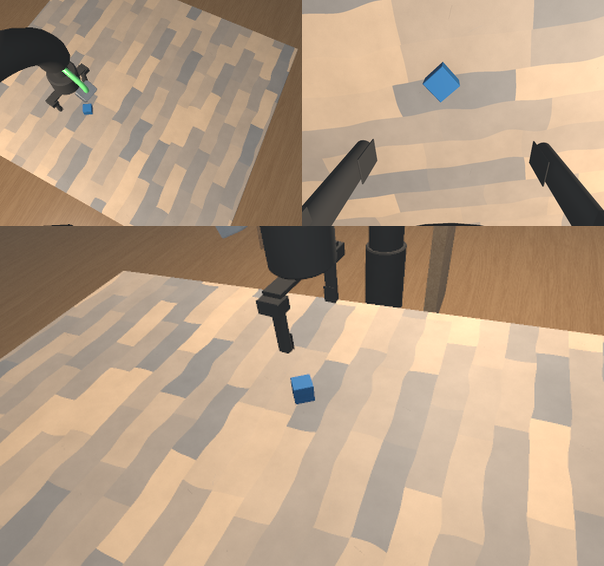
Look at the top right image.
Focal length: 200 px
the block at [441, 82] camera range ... 217 millimetres
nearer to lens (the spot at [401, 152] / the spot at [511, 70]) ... The spot at [511, 70]
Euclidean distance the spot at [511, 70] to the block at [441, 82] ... 90 millimetres
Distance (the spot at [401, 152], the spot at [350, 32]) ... 167 millimetres
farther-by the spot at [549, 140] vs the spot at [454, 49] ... 53 millimetres
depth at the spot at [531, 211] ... 342 millimetres
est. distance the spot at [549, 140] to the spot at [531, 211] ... 143 millimetres
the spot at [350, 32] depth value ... 222 millimetres
